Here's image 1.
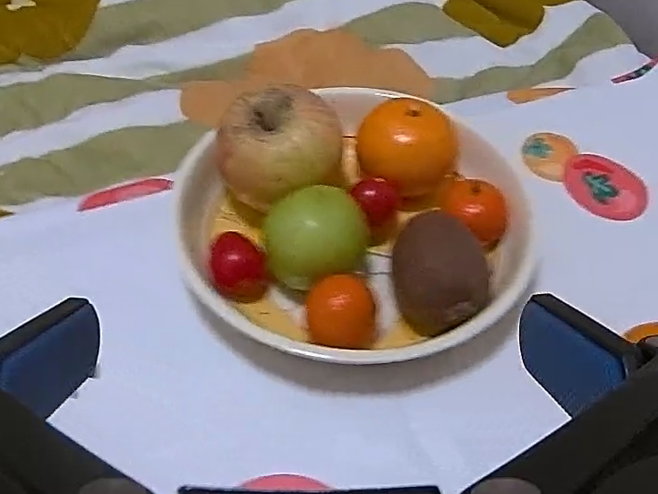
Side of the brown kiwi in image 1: right.
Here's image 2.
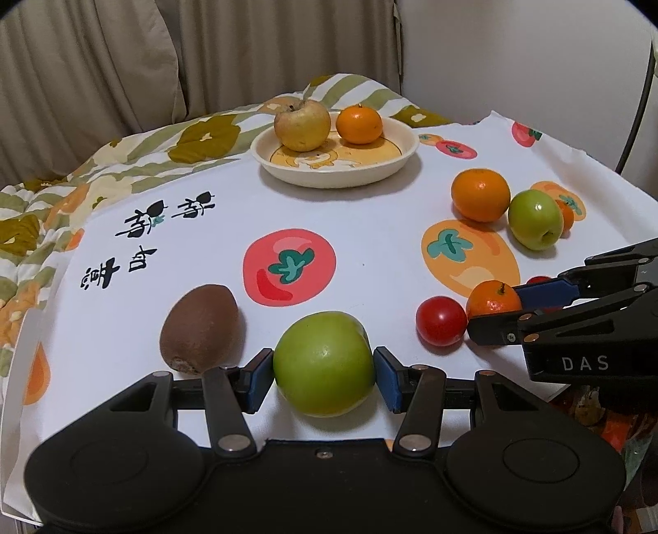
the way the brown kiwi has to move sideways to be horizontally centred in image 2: right.
